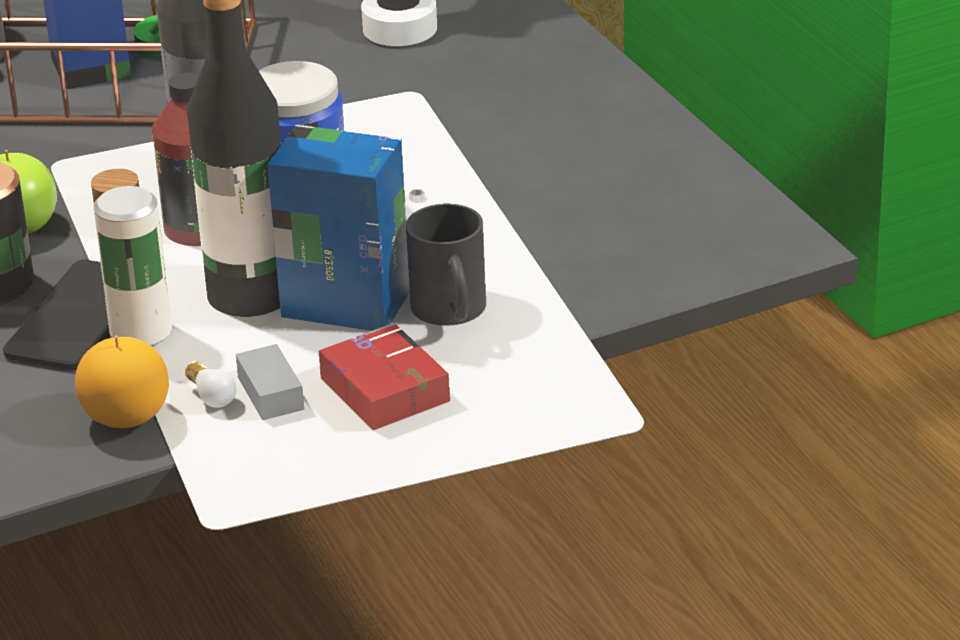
Q: Looking at this photo, what's the depth of pixel <345, 184>? I need it in feet. Return JSON.
A: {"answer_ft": 7.4}
Q: I'm checking: the mug located at <446, 264> further than 3 ft from the camera? Return JSON.
A: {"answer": true}
Q: Tell me the distance from the camera to the can located at <133, 264>. I need it in feet. Return JSON.
A: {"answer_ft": 7.4}
Q: Depth estimate for the box located at <384, 376>, please. I need it in feet. Return JSON.
A: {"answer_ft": 7.3}
Q: Taking 10 ft as the threshold, is the bulb located at <212, 384> beyond it from the camera? Return JSON.
A: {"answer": false}
Q: Let me know the depth of pixel <386, 196>. I need it in feet. Return JSON.
A: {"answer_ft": 7.5}
